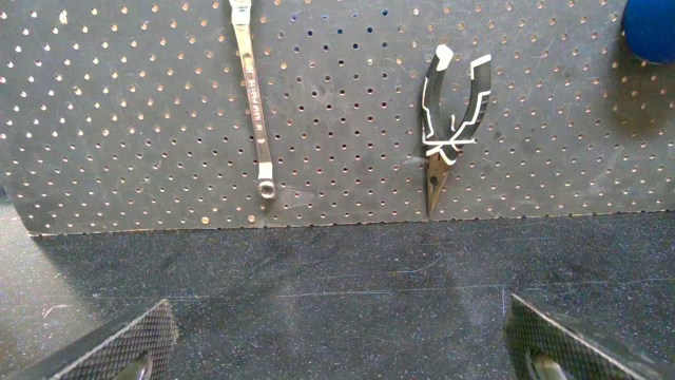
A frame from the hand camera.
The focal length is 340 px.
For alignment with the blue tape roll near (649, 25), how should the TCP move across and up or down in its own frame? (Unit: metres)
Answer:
It's 0.243 m to the right and 0.071 m up in the gripper's frame.
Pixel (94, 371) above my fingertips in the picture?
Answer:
No.
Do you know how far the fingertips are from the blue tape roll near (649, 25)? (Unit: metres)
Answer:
0.358 m.
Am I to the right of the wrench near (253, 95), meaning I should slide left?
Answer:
yes
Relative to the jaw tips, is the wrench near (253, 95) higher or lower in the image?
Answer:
The wrench near (253, 95) is higher in the image.
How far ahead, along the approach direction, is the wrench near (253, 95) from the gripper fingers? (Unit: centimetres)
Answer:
Estimated 23.5 cm.
